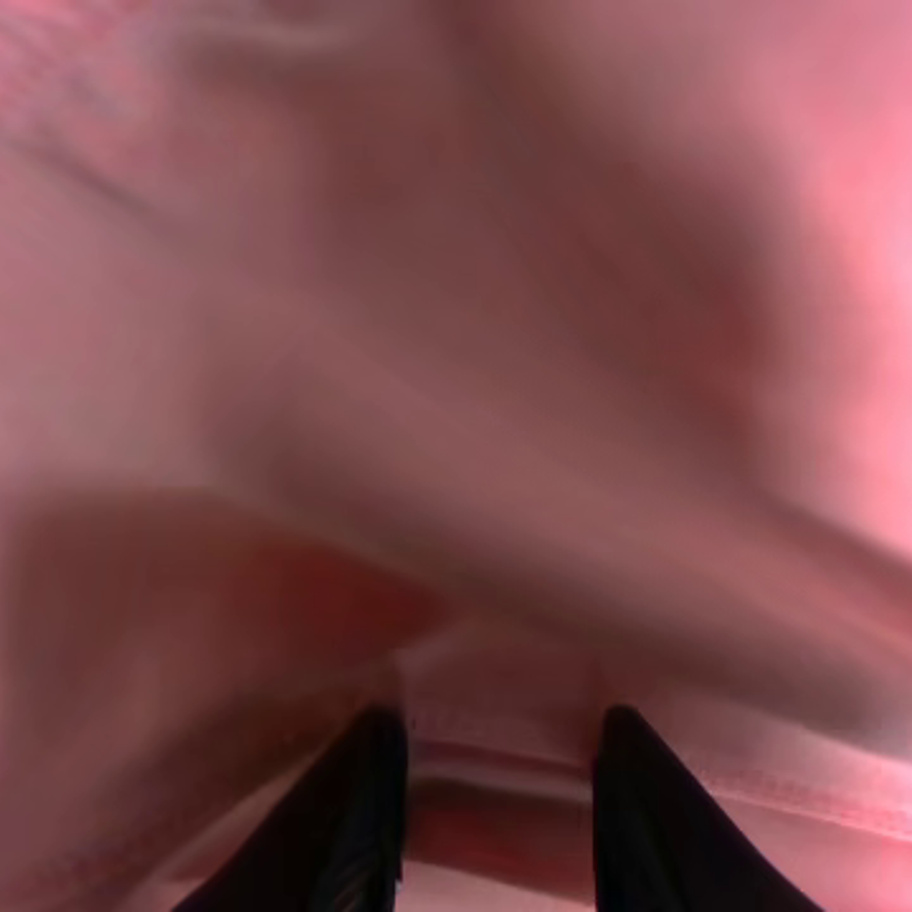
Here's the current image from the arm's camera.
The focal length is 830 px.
the pink cloth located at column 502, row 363 lateral offset from jaws = Right 0.3 cm
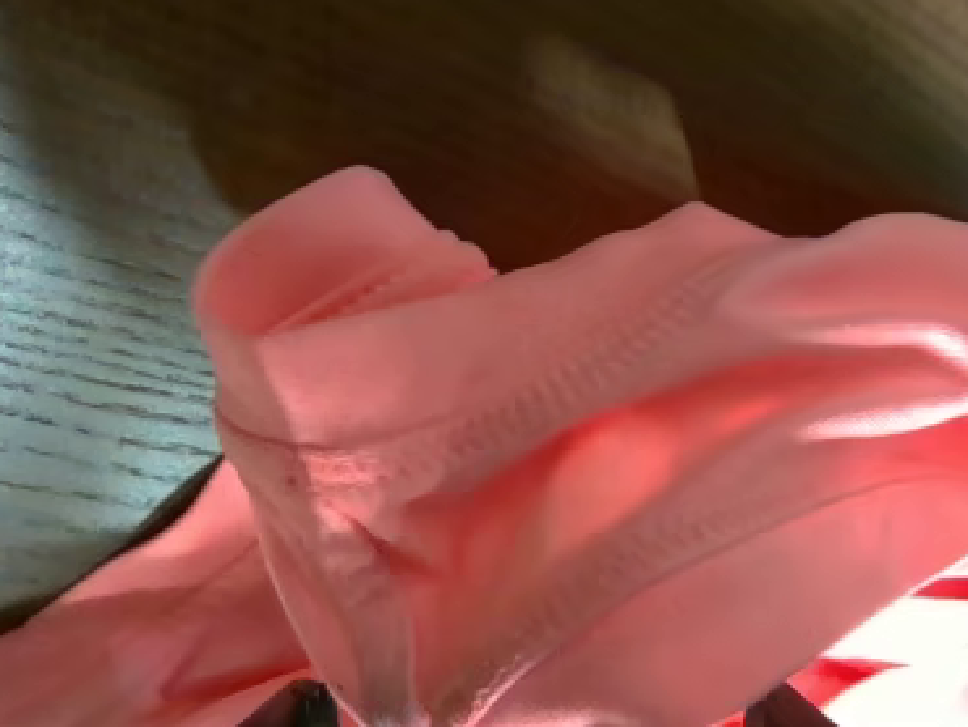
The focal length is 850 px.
the pink cloth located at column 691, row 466 lateral offset from jaws = Right 2.2 cm
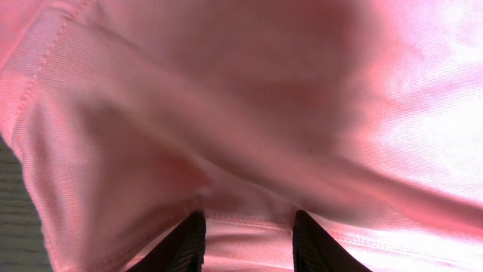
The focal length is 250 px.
the pink cloth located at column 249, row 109 lateral offset from jaws = Right 0.3 cm
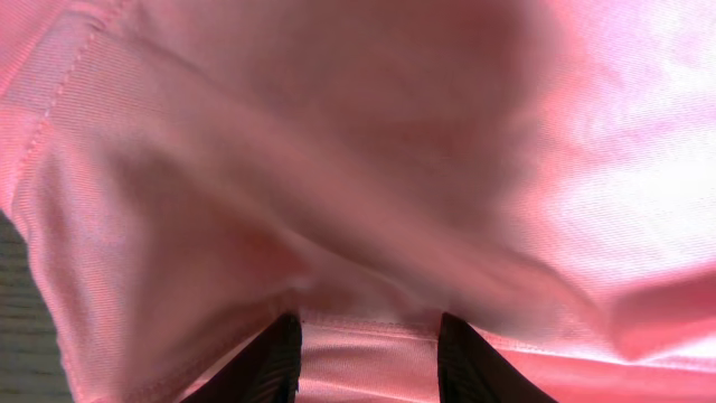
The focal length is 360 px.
the pink cloth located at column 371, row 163 lateral offset from jaws = Right 0.3 cm
